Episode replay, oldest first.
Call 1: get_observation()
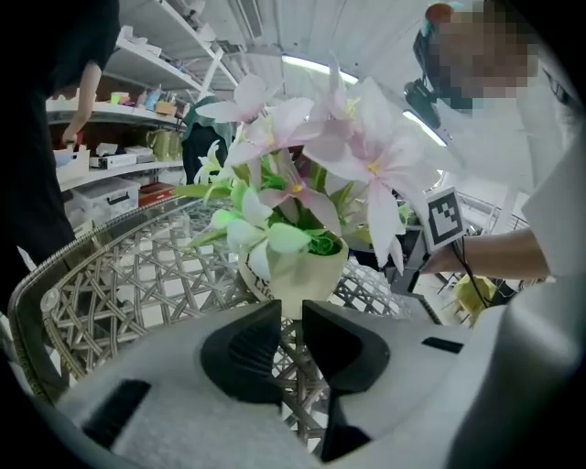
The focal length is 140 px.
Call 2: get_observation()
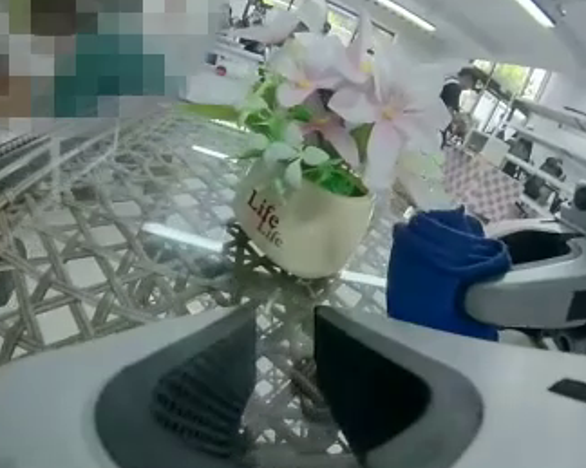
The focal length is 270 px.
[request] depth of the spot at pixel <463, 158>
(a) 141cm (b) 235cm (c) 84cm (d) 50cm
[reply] (b) 235cm
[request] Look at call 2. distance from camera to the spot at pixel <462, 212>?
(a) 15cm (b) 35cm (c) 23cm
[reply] (a) 15cm
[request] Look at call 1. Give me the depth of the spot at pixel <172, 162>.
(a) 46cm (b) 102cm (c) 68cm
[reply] (b) 102cm
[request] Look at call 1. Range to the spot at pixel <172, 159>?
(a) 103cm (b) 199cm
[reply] (a) 103cm
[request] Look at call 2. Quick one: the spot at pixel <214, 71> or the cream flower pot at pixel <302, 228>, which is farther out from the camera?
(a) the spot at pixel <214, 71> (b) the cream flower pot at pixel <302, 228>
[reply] (a) the spot at pixel <214, 71>
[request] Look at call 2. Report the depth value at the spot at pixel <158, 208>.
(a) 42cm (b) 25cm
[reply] (b) 25cm
